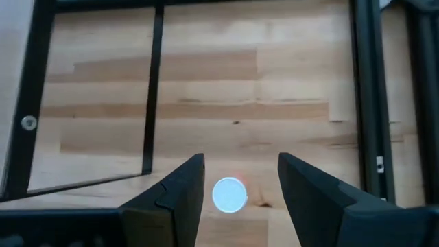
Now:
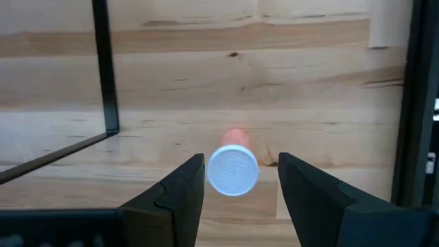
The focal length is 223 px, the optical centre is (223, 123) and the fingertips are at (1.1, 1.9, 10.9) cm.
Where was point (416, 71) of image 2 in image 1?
[362, 137]
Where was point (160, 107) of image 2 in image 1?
[183, 156]
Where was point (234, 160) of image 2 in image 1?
[231, 187]
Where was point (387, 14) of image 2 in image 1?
[339, 100]
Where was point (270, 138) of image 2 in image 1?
[260, 183]
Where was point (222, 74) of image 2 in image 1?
[228, 135]
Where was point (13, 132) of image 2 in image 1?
[74, 167]
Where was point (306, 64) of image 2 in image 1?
[286, 130]
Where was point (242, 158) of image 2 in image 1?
[237, 185]
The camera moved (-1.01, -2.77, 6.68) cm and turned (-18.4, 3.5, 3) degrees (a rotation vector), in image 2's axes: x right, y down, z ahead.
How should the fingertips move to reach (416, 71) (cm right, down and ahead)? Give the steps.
In image 1: (362, 137)
Lens distortion: small
Corrected for the turn = (362, 137) rotated by (18.4, -3.5, -3) degrees = (347, 58)
Shift in x = 347 - 416 = -69 px
Pixels from centre = 347 - 223 = 124 px
Depth = (focal length * move right - pixels from centre * move ahead) / shift = (223 * (-1.01) - 124 * 6.68) / (-69) = (-225.23 - 828.32) / (-69) = -1053.55 / (-69) = 15.3 cm
Right of the camera: about 13.4 cm
Down from the camera: about -3.6 cm
From the fingertips = (right, down, depth) - fingertips = (13.4, -3.6, 15.3) - (1.1, 1.9, 10.9) = (12.3, -5.5, 4.4) cm
Would closing now pinch that exact spot? no
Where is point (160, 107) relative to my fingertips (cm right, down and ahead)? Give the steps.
In image 1: (183, 156)
Lens distortion: small
Corrected for the turn = (183, 156) rotated by (18.4, -3.5, -3) degrees = (168, 86)
Shift in y = 86 - 107 = -21 px
Pixels from centre = 86 - 123 = -37 px
Depth = (focal length * move down - pixels from centre * move ahead) / shift = (223 * (-2.77) - (-37) * 6.68) / (-21) = (-617.71 - (-247.16)) / (-21) = -370.55 / (-21) = 17.6 cm
Right of the camera = (x - centre x) * depth / focal length = (160 - 223) * 17.6 / 223 = -5.0 cm
Down from the camera = (y - centre y) * depth / focal length = (107 - 123) * 17.6 / 223 = -1.3 cm
From the fingertips = (right, down, depth) - fingertips = (-5.0, -1.3, 17.6) - (1.1, 1.9, 10.9) = (-6.1, -3.2, 6.7) cm
Would closing now pinch that exact spot? no
